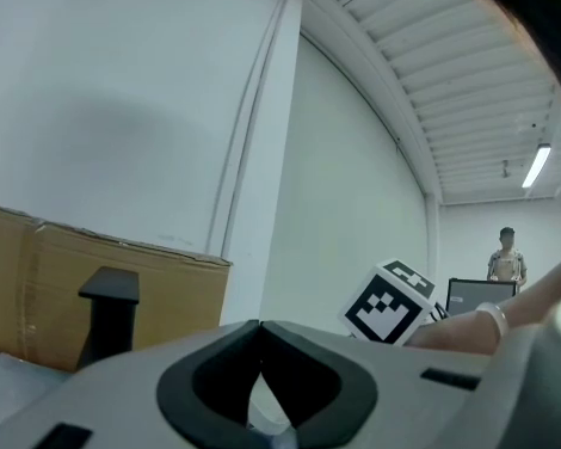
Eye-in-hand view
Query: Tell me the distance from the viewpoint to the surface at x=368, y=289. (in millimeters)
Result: 157 millimetres
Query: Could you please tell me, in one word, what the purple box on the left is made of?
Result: Cardboard
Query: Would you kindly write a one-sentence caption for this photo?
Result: A low, wide-angle view from a gripper shows a tall white room with a cardboard box on one side and an outstretched arm on the other.
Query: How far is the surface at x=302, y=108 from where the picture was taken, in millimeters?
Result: 845 millimetres
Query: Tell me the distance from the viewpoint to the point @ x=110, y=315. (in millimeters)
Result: 113 millimetres
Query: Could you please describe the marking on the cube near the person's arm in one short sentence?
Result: It has a black square with a blocky white pixelated pattern inside.
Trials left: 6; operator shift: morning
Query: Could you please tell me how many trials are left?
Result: 6 trials
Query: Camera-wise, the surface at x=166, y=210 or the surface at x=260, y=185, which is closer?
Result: the surface at x=166, y=210
